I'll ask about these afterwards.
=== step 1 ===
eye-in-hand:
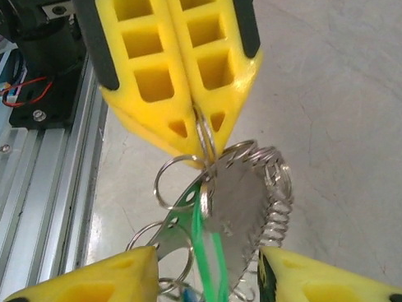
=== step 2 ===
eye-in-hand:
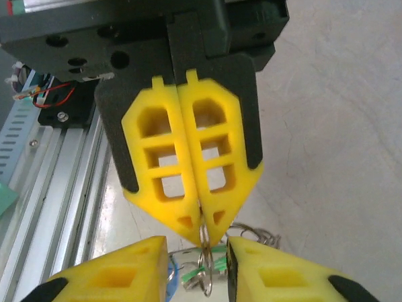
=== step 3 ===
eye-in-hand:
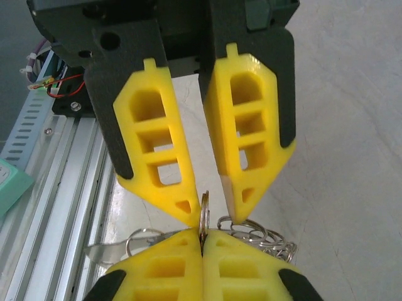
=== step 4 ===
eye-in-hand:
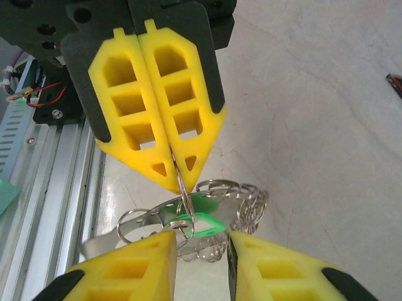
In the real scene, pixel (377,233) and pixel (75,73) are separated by thirty-three centimetres, point to point.
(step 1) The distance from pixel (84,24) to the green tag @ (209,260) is eight centimetres.
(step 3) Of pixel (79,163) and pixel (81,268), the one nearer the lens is pixel (81,268).
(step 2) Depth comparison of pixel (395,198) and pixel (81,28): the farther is pixel (395,198).
